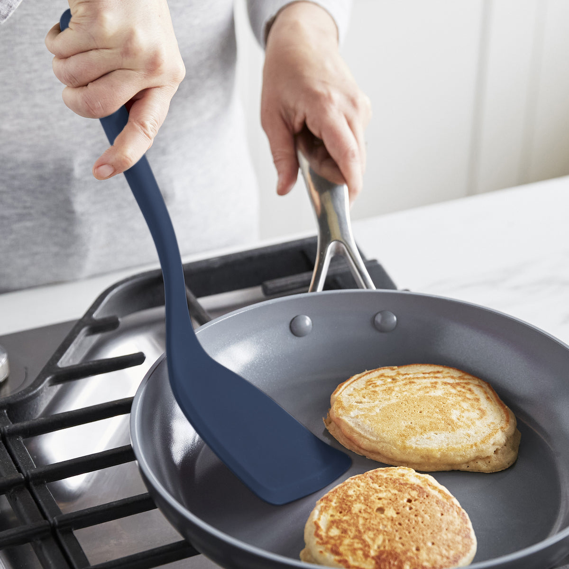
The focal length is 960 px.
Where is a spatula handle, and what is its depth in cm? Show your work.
Location: (150, 214)
Endpoints: (68, 9), (198, 342)
Size in the image = √((198 − 68)² + (342 − 9)²) = 357 px
Actual size ≈ 19.4 cm
Depth = focal length × actual size ÷ size in the image = 960 × 19.4 ÷ 357 = 52.2 cm
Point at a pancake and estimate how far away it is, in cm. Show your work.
Location: (425, 418)
Endpoints: (331, 405), (518, 434)
Size in the image = √((518 − 331)² + (434 − 405)²) = 189 px
Actual size ≈ 10.6 cm
Depth = focal length × actual size ÷ size in the image = 960 × 10.6 ÷ 189 = 53.8 cm
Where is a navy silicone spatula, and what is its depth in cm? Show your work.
Location: (216, 385)
Endpoints: (59, 23), (288, 501)
Size in the image = √((288 − 59)² + (501 − 23)²) = 530 px
Actual size ≈ 28.3 cm
Depth = focal length × actual size ÷ size in the image = 960 × 28.3 ÷ 530 = 51.3 cm
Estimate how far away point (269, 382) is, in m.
0.59
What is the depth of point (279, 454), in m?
0.50
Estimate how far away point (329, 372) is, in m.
0.60
